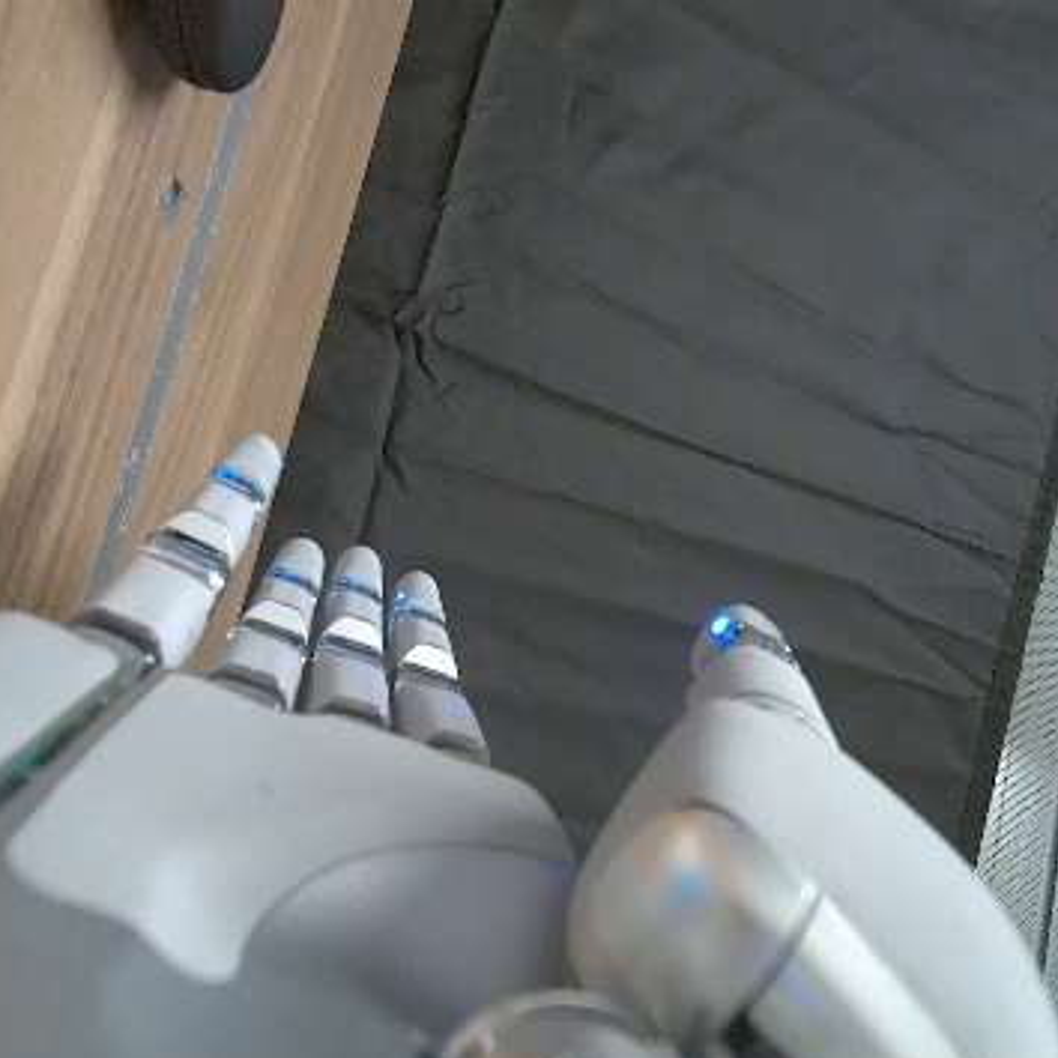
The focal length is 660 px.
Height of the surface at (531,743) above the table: 26.7 centimetres.
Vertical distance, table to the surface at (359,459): 4.2 centimetres.
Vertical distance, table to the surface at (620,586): 32.1 centimetres.
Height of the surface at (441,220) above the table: 6.0 centimetres.
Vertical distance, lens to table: 10.4 centimetres.
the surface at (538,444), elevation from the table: 20.3 centimetres.
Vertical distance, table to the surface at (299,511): 0.0 centimetres.
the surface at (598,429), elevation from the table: 26.0 centimetres.
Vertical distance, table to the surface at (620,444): 28.7 centimetres.
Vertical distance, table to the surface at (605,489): 28.2 centimetres.
